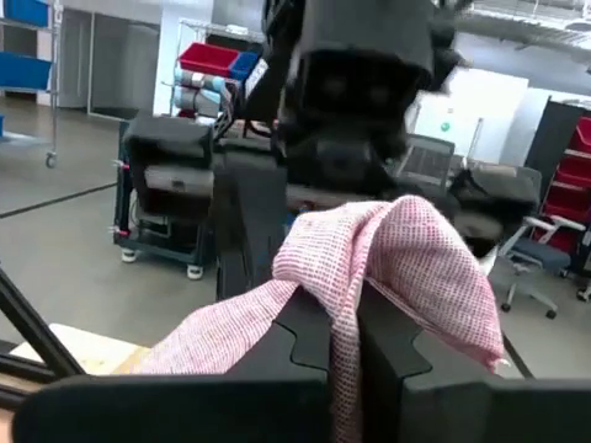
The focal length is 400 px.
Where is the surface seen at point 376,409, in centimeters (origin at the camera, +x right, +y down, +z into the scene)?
(1.4, 3.3, 7.0)

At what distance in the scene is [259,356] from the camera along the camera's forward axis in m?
0.063

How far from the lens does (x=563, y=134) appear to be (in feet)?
12.136

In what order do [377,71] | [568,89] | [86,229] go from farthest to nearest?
[568,89] → [86,229] → [377,71]

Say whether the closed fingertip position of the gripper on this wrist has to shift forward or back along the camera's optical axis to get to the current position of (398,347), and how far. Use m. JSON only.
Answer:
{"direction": "back", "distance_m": 0.042}

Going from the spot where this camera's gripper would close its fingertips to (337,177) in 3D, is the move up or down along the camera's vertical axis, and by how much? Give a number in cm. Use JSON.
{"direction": "up", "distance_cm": 4.0}

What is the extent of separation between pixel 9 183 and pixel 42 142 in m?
0.870

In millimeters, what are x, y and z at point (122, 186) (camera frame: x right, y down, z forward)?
(-1056, -214, 2441)

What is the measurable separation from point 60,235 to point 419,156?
287.8 cm

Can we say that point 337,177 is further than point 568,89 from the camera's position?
No

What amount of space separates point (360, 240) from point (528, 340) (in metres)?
3.000

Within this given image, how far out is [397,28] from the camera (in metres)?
0.154

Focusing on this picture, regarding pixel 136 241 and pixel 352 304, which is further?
pixel 136 241

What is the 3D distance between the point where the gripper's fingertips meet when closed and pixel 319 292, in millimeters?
27

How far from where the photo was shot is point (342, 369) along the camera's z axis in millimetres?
78

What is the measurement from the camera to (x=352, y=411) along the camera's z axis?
0.256 feet

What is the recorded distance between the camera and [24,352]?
0.616 meters

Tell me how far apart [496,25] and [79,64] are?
531.0 centimetres

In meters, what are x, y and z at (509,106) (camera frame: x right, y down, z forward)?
(2.308, -1.242, 4.275)

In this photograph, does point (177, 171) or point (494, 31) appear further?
point (494, 31)

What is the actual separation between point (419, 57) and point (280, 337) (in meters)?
0.127

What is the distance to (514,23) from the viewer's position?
437.2 cm

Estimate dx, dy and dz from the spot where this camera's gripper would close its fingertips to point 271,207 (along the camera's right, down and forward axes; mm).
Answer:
(-21, -25, 63)

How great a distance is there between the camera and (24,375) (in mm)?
576

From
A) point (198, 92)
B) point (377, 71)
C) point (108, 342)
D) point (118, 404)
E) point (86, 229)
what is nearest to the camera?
point (118, 404)

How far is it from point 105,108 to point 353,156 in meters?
6.292

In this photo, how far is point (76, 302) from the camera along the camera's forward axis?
80.48 inches
